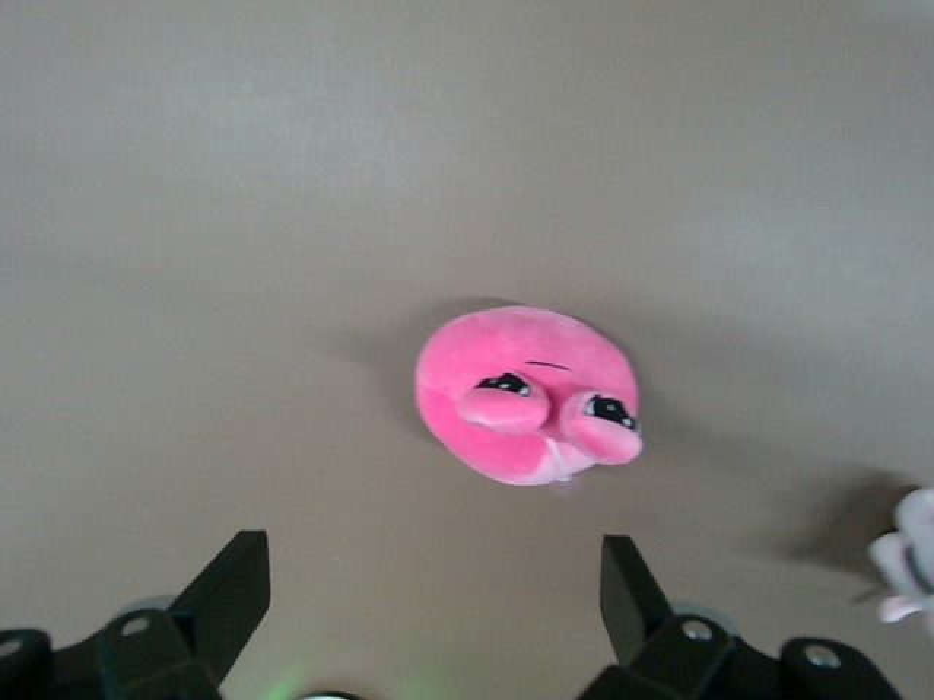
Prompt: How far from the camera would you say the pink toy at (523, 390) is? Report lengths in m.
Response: 0.388 m

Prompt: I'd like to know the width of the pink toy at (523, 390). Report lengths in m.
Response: 0.189 m

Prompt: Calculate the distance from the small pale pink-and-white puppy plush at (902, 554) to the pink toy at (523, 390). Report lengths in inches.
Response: 18.0 in

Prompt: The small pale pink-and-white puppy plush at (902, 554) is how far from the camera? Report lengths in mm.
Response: 552 mm

